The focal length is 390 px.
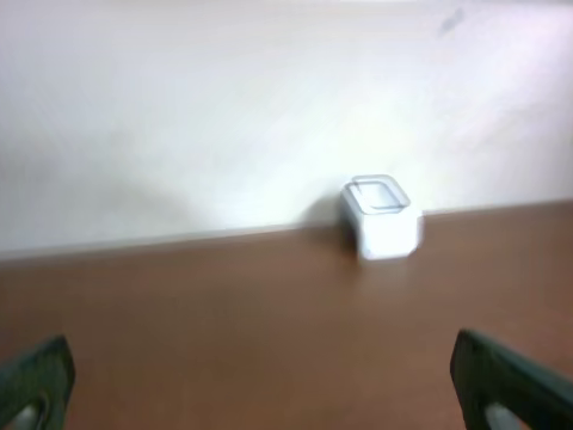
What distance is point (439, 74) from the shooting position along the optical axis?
2.178 ft

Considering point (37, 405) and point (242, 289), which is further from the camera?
point (242, 289)

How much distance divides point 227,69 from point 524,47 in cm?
52.0

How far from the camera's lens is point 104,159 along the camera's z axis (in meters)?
0.561

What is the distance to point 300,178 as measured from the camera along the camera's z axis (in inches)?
26.01

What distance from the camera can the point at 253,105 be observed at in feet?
1.953

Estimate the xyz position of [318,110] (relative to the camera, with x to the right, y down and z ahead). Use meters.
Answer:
(0.050, -0.168, 0.626)

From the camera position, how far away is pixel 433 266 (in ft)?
1.839

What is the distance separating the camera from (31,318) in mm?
425

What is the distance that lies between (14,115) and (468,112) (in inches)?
28.56

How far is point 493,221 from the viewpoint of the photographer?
28.41 inches

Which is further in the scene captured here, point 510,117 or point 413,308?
point 510,117

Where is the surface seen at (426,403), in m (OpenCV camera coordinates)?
(0.120, 0.162, 0.338)

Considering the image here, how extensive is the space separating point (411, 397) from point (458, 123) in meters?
0.525

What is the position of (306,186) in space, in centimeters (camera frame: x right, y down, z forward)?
(3.3, -4.8, 67.0)

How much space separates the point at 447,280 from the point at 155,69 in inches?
19.52

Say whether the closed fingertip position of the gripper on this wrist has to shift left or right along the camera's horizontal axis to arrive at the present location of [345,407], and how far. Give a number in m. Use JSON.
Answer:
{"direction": "right", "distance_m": 0.056}

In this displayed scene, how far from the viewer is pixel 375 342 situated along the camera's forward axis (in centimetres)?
41.0

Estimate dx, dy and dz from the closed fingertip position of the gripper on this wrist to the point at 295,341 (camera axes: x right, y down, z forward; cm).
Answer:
(1.5, 9.8, 31.2)

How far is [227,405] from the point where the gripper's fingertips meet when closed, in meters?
0.269

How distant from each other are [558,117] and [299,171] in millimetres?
524

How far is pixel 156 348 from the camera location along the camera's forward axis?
1.278 ft

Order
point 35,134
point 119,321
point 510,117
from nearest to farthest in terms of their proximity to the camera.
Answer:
point 119,321 → point 35,134 → point 510,117

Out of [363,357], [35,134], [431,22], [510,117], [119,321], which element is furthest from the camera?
[510,117]

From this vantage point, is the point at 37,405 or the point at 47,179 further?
the point at 47,179

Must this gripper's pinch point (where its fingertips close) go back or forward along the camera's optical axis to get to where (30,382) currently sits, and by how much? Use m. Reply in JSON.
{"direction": "back", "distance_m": 0.020}

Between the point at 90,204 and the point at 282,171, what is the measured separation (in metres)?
0.307
